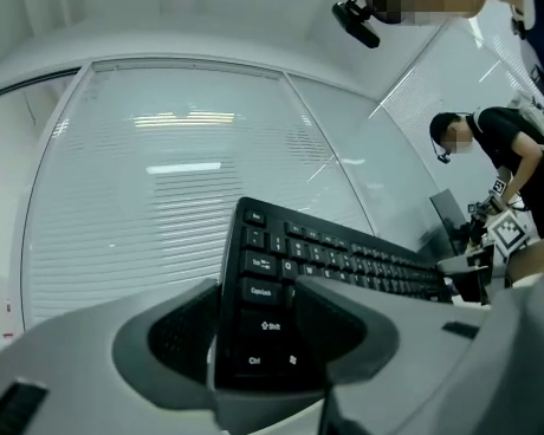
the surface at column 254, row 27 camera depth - 1.2m
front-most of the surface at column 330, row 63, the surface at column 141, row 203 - the surface at column 141, row 203
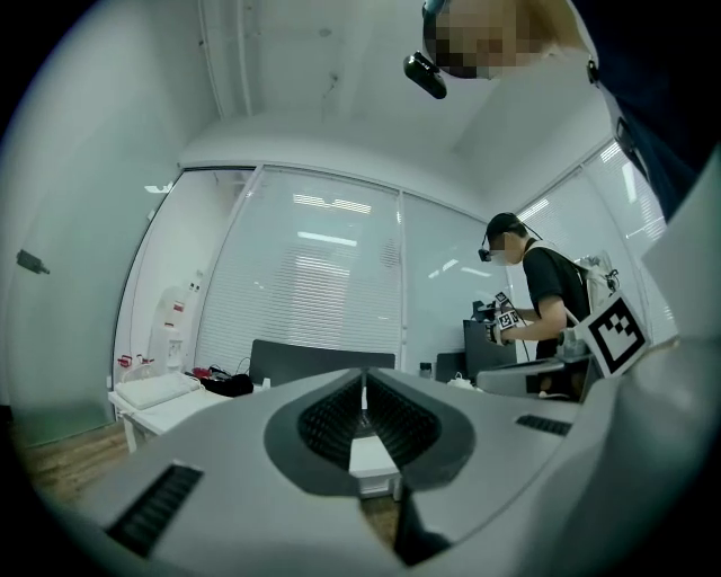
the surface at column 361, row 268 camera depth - 1.1m
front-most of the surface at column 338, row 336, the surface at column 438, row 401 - the surface at column 438, row 401
